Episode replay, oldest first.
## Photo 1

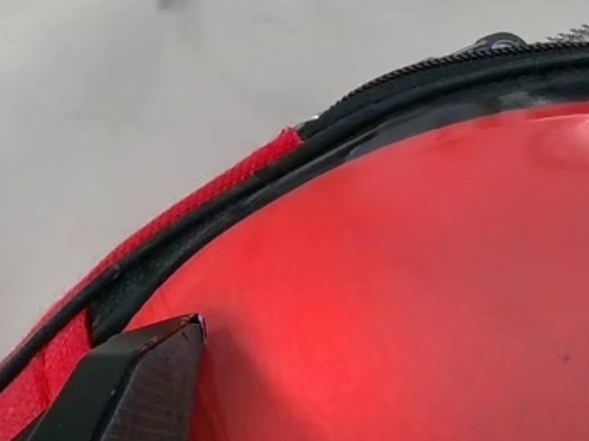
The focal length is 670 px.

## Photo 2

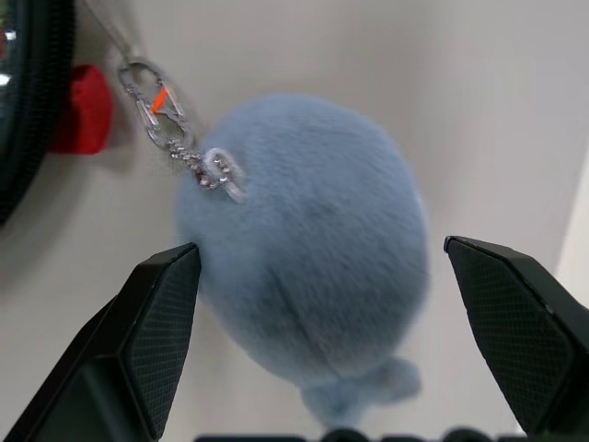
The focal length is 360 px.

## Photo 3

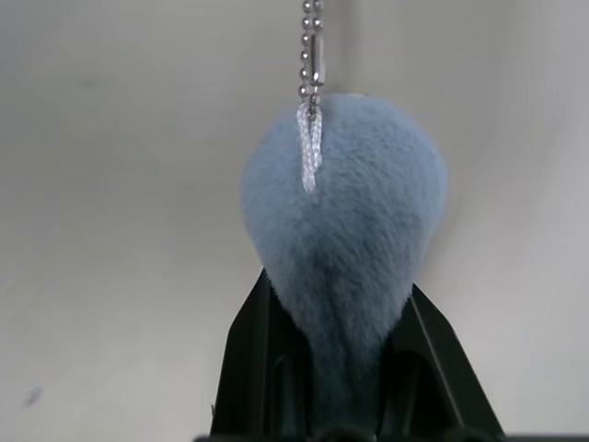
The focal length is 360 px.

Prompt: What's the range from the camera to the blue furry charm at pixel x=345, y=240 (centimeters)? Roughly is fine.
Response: 6 cm.

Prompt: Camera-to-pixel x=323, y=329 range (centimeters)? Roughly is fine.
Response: 6 cm.

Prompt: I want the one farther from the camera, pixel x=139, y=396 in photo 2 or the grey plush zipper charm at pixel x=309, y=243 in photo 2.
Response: The grey plush zipper charm at pixel x=309, y=243 in photo 2.

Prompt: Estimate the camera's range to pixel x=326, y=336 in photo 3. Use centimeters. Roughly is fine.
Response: 6 cm.

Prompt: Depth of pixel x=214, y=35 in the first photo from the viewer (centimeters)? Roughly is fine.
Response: 18 cm.

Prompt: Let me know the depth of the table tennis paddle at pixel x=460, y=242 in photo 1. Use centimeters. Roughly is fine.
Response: 11 cm.

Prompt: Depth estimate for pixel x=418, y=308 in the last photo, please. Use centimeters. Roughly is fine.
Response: 7 cm.

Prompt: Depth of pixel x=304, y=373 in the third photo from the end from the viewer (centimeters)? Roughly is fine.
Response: 10 cm.

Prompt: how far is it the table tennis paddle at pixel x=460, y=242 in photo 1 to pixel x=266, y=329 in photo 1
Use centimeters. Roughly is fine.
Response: 3 cm.

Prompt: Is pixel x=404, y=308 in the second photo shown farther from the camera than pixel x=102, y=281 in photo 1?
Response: No.

